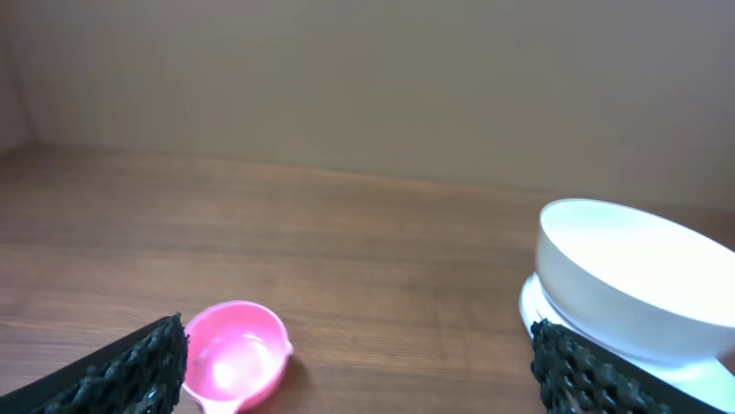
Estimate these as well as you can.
<question>How far is the scale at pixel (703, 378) displaced sideways from the gripper fingers?
(A) 261 millimetres to the left
(B) 261 millimetres to the right</question>
<answer>(B)</answer>
<question>Relative to the gripper, how far over to the left or right is the white bowl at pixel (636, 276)?
(A) 265 millimetres to the left
(B) 265 millimetres to the right</question>
<answer>(B)</answer>
<question>What's the range from the camera to the white bowl?
(A) 253 millimetres
(B) 365 millimetres</question>
<answer>(B)</answer>
<question>How far in the gripper's pointing direction does the scale lie beyond the fingertips?
(A) 269 millimetres
(B) 130 millimetres
(C) 63 millimetres
(D) 31 millimetres</question>
<answer>(B)</answer>
